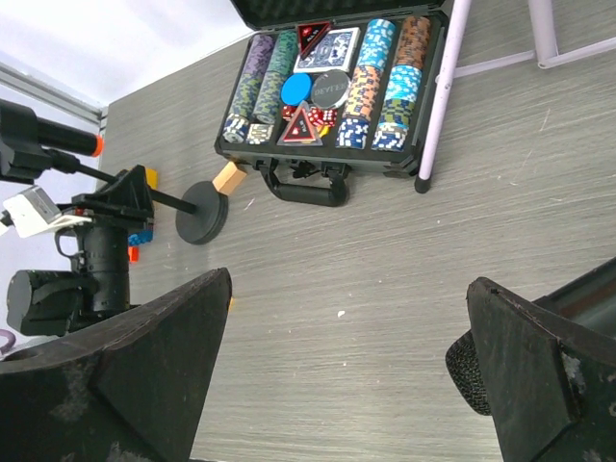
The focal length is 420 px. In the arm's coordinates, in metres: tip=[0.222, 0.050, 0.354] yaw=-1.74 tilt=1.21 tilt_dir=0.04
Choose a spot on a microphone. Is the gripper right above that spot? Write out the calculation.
Microphone: pixel (461, 355)
Going straight down, the gripper lands at: (507, 324)
Offset right in the image ≈ 0.015 m (measured parallel to the ground, though from here the point appears left of the landing spot)
Offset up in the image ≈ -0.028 m
Image right, in the arm's axes = (cos(yaw), sin(yaw)) = (cos(-1.74), sin(-1.74)) = (-0.168, -0.986)
Image up, in the arm's axes = (-sin(yaw), cos(yaw)) = (0.986, -0.168)
Move = offset right × image right + offset up × image up = 0.015 × (-0.168, -0.986) + (-0.028) × (0.986, -0.168) = (-0.030, -0.010) m
Goal = tip + move = (0.222, 0.050) + (-0.030, -0.010) = (0.192, 0.040) m
Length of the move = √((-0.030)² + (-0.010)²) = 0.032 m
Lined up (within 0.02 m)? 0.032 ≥ 0.02, so no
